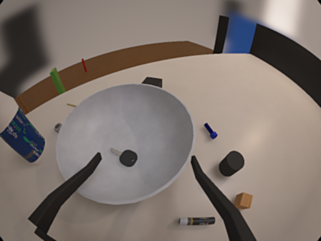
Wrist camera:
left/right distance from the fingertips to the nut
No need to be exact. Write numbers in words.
twenty-one centimetres to the left
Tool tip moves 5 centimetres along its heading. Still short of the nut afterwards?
yes
